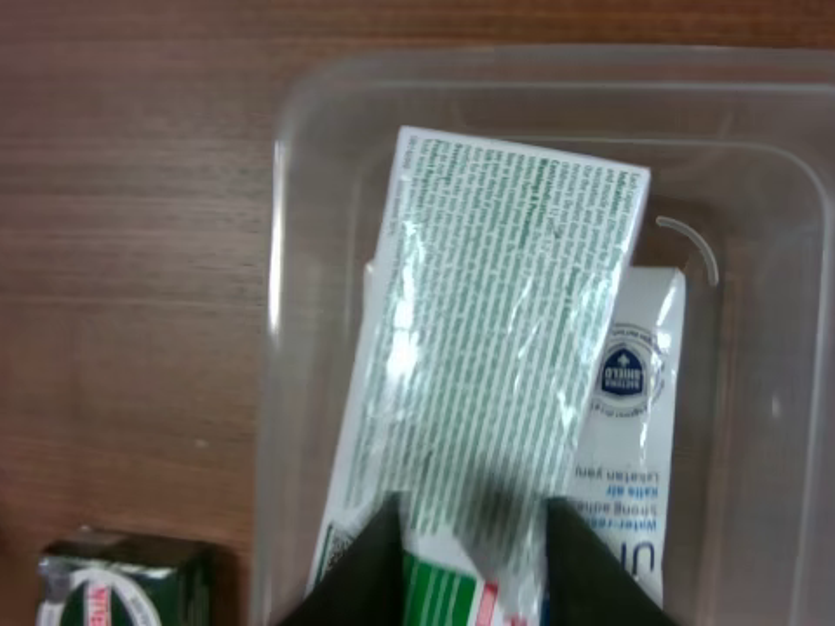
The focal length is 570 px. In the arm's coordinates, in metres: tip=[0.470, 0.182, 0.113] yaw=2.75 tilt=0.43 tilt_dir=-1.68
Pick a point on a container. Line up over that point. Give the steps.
Container: pixel (790, 141)
Where the gripper would land: (530, 396)
Gap right in the image ≈ 0.092 m
Gap up in the image ≈ 0.094 m
Image right, in the arm's axes = (cos(yaw), sin(yaw)) = (cos(2.75), sin(2.75)) = (-0.924, 0.382)
Image up, in the arm's axes = (-sin(yaw), cos(yaw)) = (-0.382, -0.924)
Move = gap right × image right + gap up × image up = 0.092 × (-0.924, 0.382) + 0.094 × (-0.382, -0.924) = (-0.121, -0.052) m
New position = tip + move = (0.470, 0.182) + (-0.121, -0.052) = (0.349, 0.130) m
Length of the move = √((-0.121)² + (-0.052)²) = 0.132 m
Lined up before the move (within 0.02 m)? 0.132 ≥ 0.02, so no
